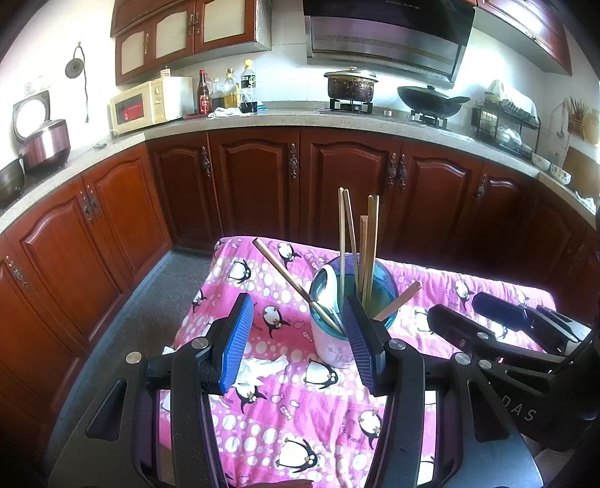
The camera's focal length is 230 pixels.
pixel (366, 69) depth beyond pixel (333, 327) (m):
0.71
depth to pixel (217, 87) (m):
0.99
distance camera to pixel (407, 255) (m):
1.05
